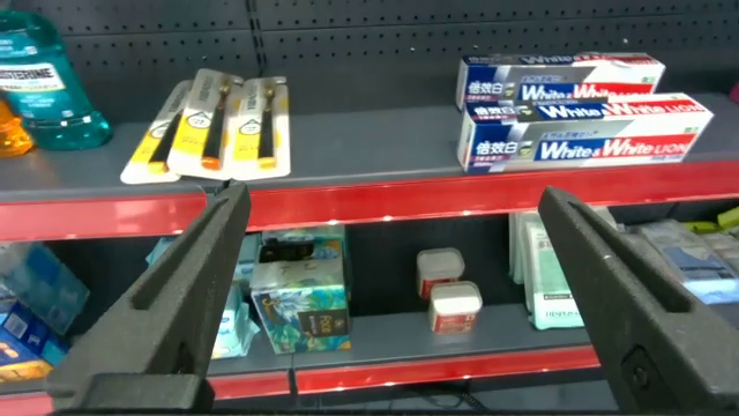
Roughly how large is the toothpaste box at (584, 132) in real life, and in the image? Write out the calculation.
Real size ~ 23.4 cm
Endpoints: (460, 139), (704, 127)
Apparent size = sqrt((704 - 460)**2 + (139 - 127)**2) = 244 px
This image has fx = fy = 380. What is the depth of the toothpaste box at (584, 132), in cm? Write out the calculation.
Distance = focal length * real size / apparent size = 380 * 23.4 / 244 = 36.4 cm
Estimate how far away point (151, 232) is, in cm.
36.5
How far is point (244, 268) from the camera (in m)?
0.670
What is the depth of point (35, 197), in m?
0.348
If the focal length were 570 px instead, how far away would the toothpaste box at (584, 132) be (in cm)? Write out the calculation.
Distance = focal length * real size / apparent size = 570 * 23.4 / 244 = 54.7 cm
